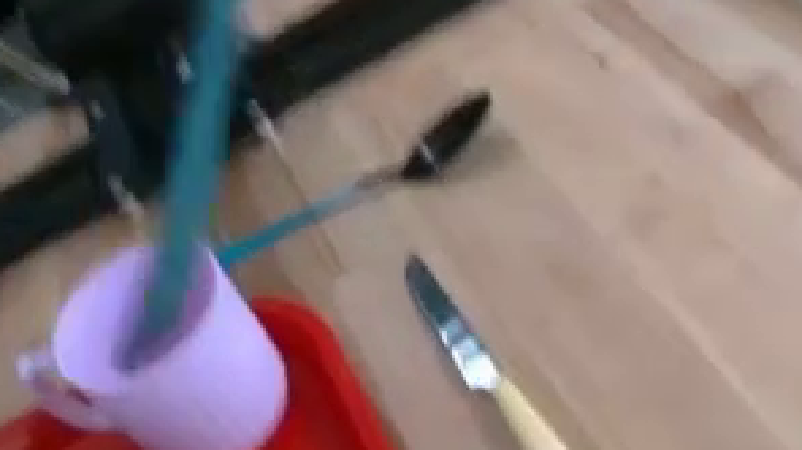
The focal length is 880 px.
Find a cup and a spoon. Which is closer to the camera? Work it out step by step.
Cup: at (193, 402), depth ≈ 39.2 cm
Spoon: at (440, 142), depth ≈ 51.4 cm
Depths: 39.2 < 51.4
Closer: cup
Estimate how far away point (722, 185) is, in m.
0.437
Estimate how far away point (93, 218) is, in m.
0.628
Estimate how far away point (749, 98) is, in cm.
46.4
